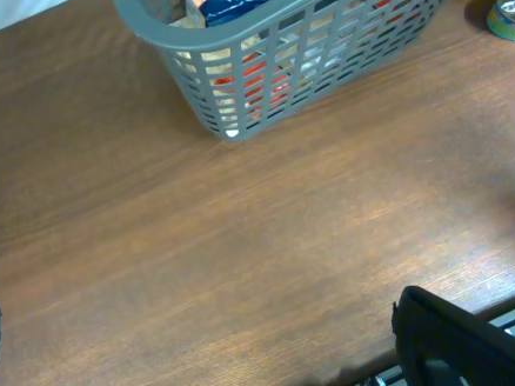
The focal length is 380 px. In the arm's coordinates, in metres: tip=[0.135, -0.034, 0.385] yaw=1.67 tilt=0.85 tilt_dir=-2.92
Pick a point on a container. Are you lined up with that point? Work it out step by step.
Container: pixel (254, 66)
Spot straight below the gripper: (251, 327)
Offset right in the picture ≈ 0.015 m
Offset up in the picture ≈ 0.239 m
Picture right, in the arm's axes = (cos(yaw), sin(yaw)) = (cos(1.67), sin(1.67)) = (-0.099, 0.995)
Picture up, in the arm's axes = (-sin(yaw), cos(yaw)) = (-0.995, -0.099)
Move = offset right × picture right + offset up × picture up = 0.015 × (-0.099, 0.995) + 0.239 × (-0.995, -0.099) = (-0.239, -0.009) m
Goal = tip + move = (0.135, -0.034) + (-0.239, -0.009) = (-0.104, -0.043) m
Length of the move = √((-0.239)² + (-0.009)²) = 0.239 m
Lined up (within 0.02 m)? 0.239 ≥ 0.02, so no
